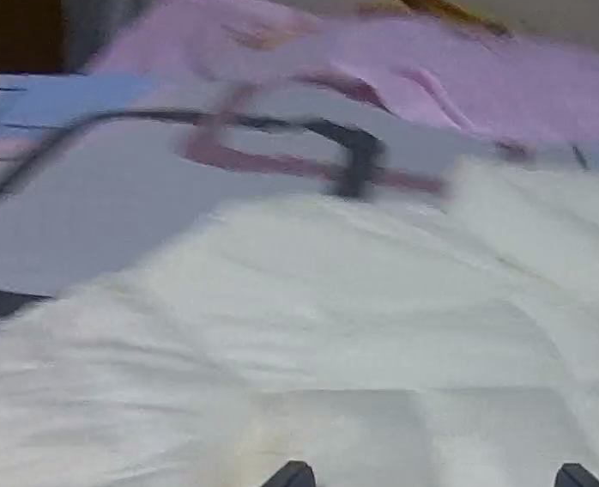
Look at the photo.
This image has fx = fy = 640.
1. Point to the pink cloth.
x=420, y=77
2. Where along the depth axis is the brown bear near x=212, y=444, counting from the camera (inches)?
I can't see the brown bear here.
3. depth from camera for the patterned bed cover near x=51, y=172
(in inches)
Depth: 16.9 inches.
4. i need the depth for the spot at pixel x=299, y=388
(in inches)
Roughly 9.4 inches.
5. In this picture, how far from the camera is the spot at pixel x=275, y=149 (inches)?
I'd estimate 18.2 inches.
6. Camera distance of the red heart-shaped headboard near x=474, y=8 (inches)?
I can't find the red heart-shaped headboard in this picture.
